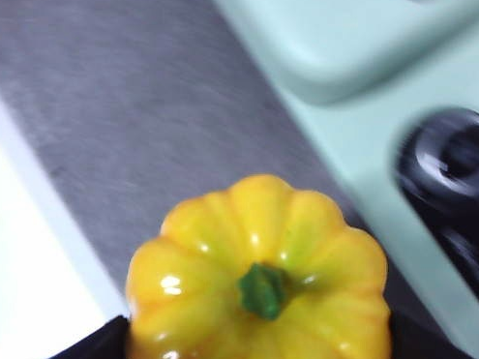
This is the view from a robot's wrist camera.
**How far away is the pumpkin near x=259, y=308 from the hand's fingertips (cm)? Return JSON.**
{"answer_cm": 2.4}

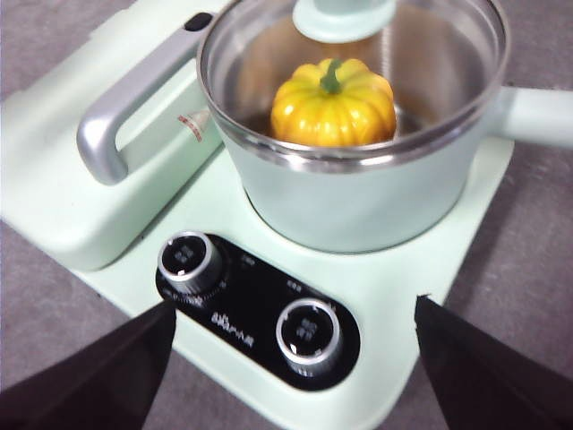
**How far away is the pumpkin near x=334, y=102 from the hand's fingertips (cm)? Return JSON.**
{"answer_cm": 15.0}

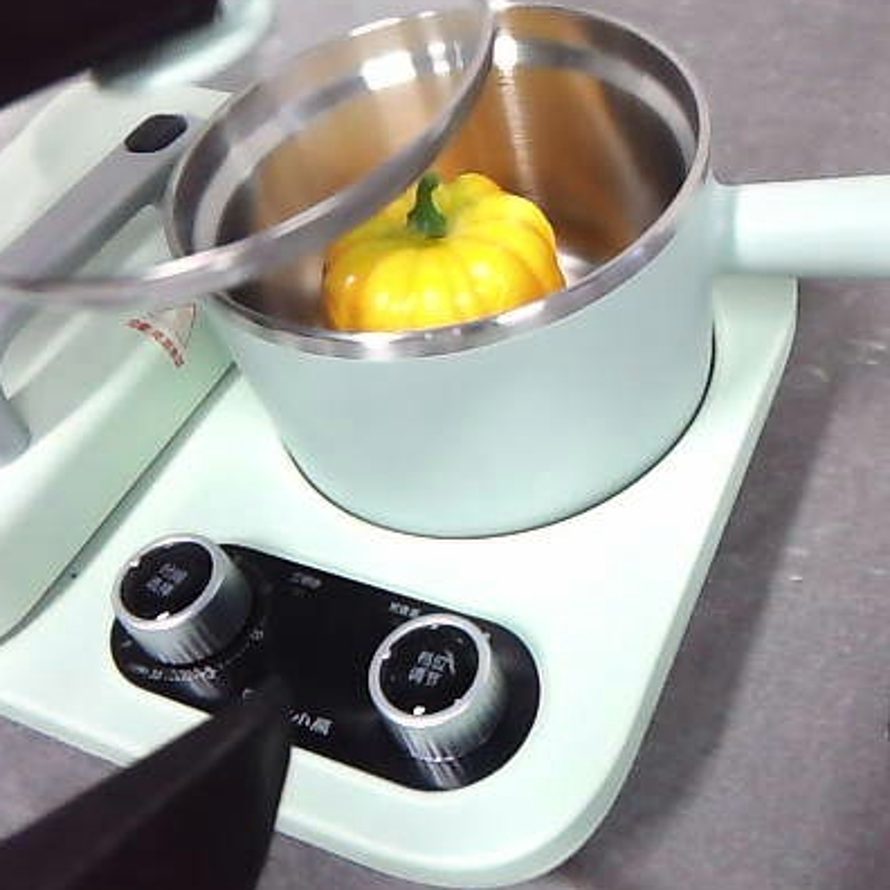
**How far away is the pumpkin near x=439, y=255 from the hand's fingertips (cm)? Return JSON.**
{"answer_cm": 21.4}

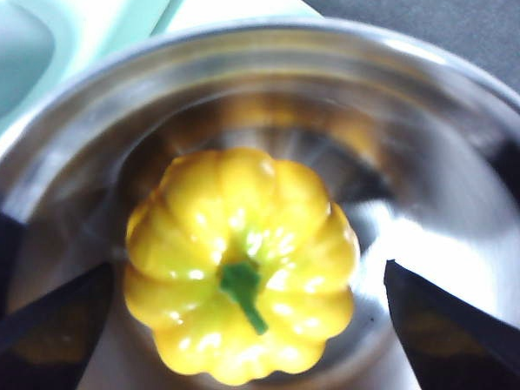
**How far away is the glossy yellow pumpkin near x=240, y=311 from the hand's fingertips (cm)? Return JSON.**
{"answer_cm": 1.3}

